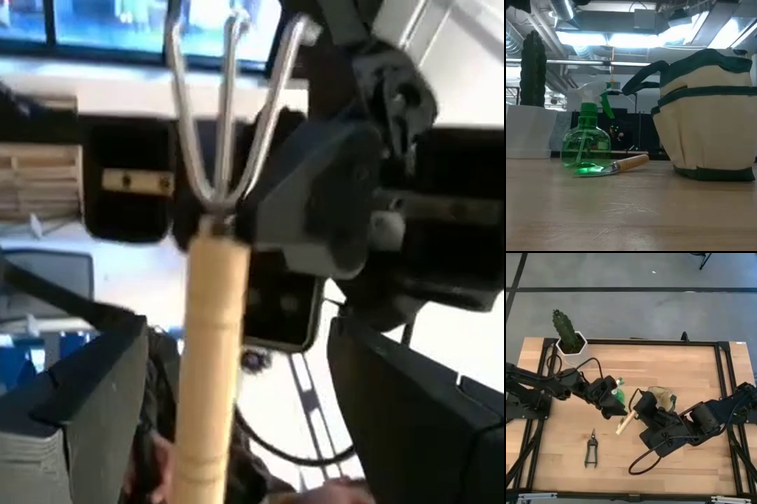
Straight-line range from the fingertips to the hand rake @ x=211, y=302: 1.7 centimeters.
